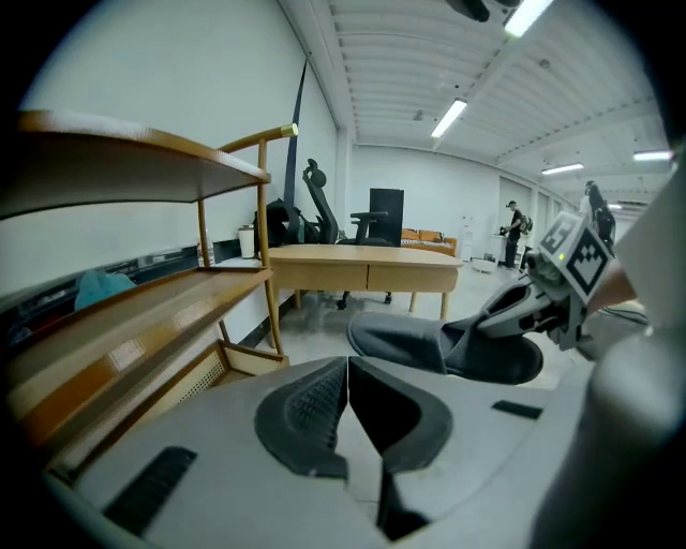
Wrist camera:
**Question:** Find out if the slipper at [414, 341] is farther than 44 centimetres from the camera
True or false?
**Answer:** false

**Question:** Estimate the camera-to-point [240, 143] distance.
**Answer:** 29.9 centimetres

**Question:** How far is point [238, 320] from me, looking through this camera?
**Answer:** 60.1 centimetres

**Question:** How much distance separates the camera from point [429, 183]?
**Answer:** 343.6 centimetres

